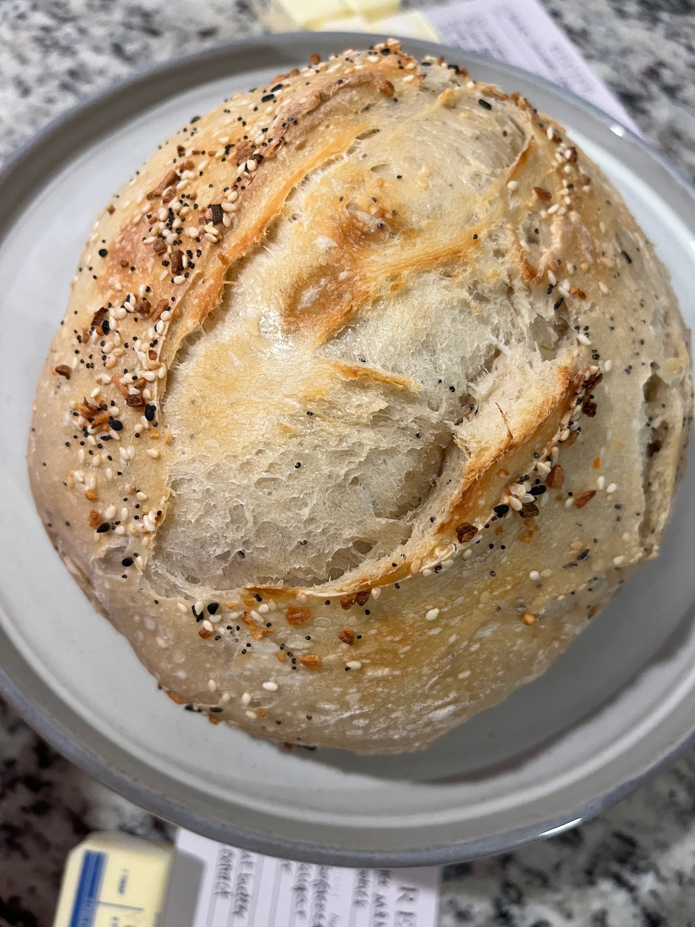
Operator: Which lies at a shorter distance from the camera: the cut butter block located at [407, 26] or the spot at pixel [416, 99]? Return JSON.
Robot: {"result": "spot at pixel [416, 99]"}
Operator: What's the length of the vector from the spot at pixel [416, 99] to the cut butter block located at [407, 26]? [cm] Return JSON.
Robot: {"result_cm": 14.4}
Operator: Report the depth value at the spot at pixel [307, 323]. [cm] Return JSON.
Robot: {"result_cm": 25.7}
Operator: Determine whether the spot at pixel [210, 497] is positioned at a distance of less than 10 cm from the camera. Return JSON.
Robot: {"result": false}
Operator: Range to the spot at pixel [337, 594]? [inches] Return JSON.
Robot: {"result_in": 10.1}
